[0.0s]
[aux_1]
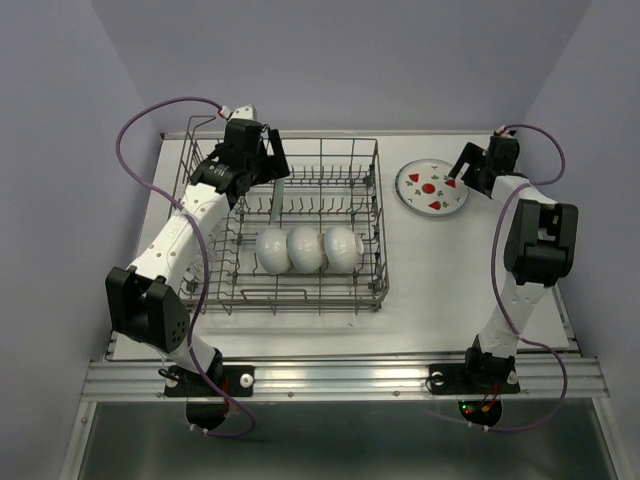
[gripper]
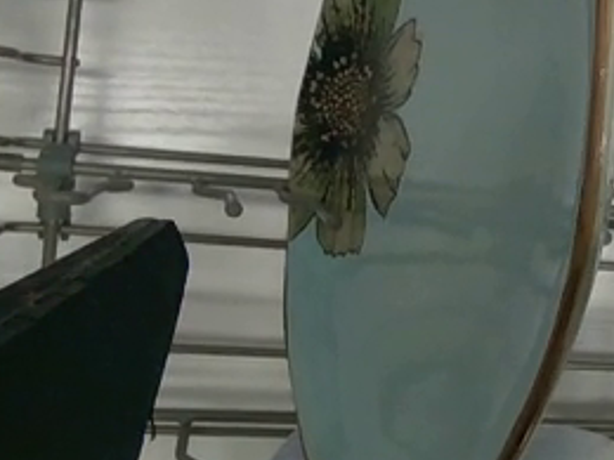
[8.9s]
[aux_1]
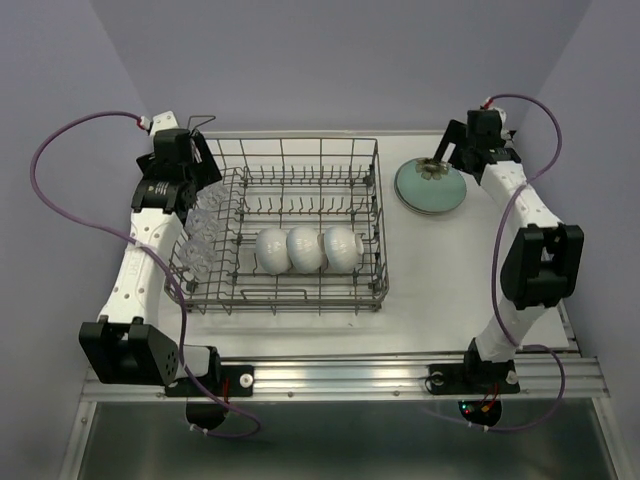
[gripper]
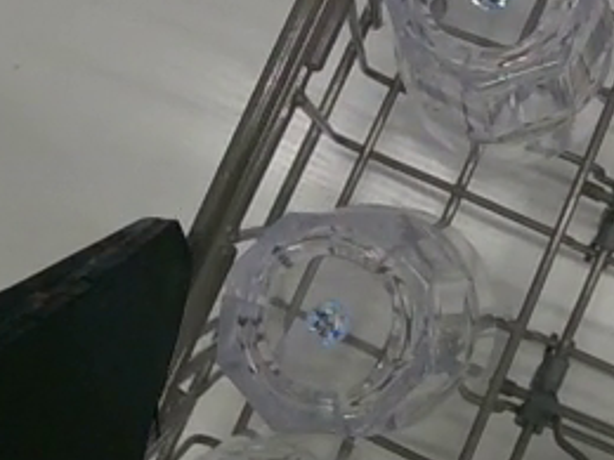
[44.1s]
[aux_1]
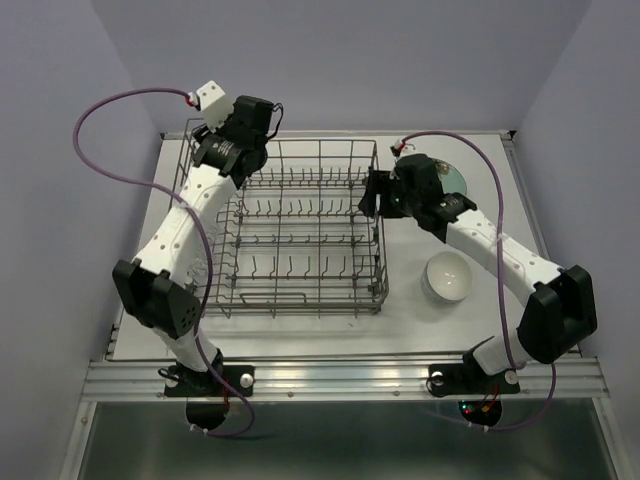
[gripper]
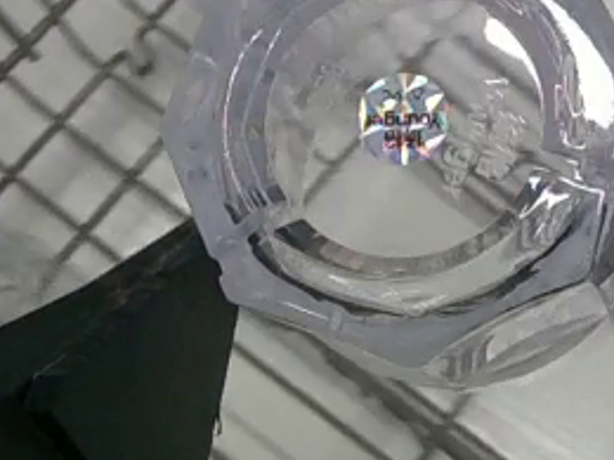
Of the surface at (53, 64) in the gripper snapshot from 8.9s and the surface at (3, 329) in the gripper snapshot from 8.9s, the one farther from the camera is the surface at (53, 64) in the gripper snapshot from 8.9s.
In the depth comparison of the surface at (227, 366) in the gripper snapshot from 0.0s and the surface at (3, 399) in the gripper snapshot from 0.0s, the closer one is the surface at (3, 399) in the gripper snapshot from 0.0s.
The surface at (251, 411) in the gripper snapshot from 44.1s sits 17.1 inches from the camera.
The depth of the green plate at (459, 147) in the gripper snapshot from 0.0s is 8.5 inches.
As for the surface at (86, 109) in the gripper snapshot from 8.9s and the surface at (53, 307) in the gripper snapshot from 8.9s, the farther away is the surface at (86, 109) in the gripper snapshot from 8.9s.
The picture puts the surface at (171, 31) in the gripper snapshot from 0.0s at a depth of 14.3 inches.
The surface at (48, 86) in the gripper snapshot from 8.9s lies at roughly 16.1 inches from the camera.
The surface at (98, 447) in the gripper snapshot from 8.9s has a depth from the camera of 4.9 inches.
